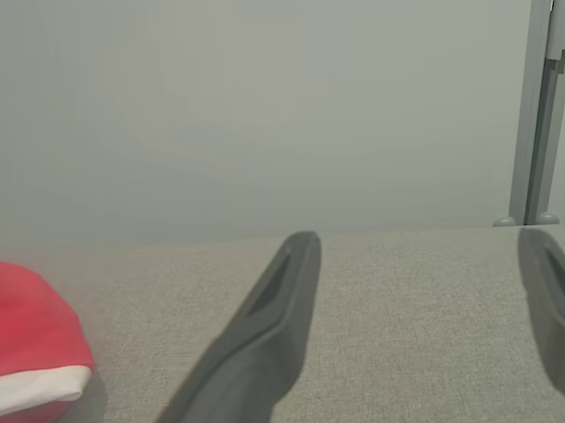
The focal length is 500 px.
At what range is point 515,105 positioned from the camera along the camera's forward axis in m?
0.658

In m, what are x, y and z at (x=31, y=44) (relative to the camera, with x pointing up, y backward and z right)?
(0.198, -0.682, -0.287)

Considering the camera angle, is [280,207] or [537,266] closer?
[537,266]

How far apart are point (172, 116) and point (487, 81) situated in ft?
1.388

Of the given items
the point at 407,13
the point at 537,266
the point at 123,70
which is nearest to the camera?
the point at 537,266

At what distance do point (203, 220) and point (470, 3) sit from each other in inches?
18.65

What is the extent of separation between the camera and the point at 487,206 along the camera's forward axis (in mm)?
726

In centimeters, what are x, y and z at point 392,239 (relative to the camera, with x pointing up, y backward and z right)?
(-2.7, -45.2, 10.0)

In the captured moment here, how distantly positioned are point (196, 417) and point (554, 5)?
0.726 metres

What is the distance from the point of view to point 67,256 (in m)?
0.500

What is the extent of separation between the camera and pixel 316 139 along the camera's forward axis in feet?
2.304

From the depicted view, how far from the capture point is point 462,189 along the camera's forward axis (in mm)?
717

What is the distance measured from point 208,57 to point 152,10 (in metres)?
0.079

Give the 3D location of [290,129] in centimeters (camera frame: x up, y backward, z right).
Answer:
(11.0, -69.9, 1.3)

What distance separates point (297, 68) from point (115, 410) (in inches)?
19.07

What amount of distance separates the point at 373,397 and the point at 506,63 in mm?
545

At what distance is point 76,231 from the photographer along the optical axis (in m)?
0.783

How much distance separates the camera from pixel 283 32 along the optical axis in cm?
65.0

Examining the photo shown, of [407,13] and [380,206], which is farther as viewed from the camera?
[380,206]

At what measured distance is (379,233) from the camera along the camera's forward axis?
0.465m

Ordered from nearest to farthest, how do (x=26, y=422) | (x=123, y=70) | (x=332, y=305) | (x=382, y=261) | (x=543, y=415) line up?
(x=543, y=415) < (x=26, y=422) < (x=332, y=305) < (x=382, y=261) < (x=123, y=70)

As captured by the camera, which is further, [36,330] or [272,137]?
[272,137]

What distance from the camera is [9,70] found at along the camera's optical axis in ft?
2.286
